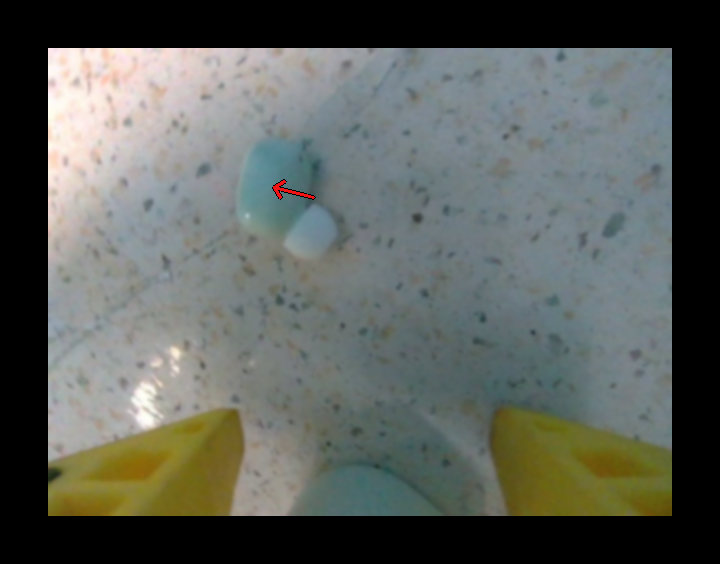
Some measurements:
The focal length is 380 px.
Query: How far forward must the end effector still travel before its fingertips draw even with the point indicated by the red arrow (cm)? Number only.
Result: 1.1
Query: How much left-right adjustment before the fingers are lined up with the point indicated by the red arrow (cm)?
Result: 1.9 to the left
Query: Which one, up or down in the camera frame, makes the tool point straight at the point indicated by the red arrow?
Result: up
